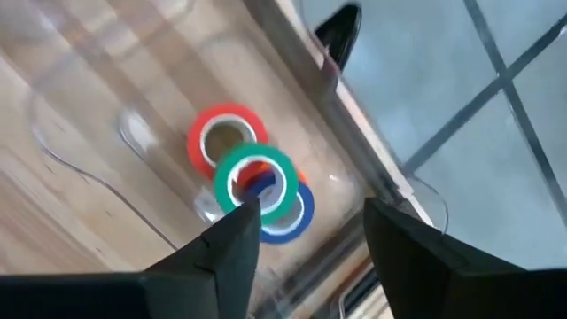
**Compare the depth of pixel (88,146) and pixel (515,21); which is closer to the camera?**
pixel (88,146)

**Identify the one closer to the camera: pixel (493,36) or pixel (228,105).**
pixel (228,105)

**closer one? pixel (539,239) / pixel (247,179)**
pixel (247,179)

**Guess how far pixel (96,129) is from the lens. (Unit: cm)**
23.3 cm

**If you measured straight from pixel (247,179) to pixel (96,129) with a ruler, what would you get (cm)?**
13.3 cm

